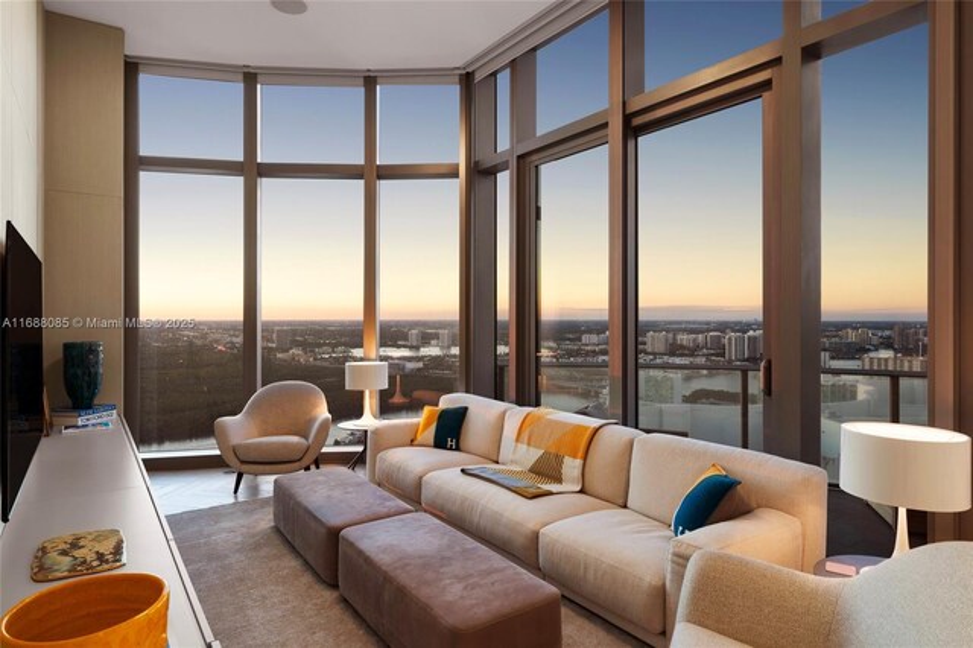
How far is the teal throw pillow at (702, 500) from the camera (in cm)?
252.7
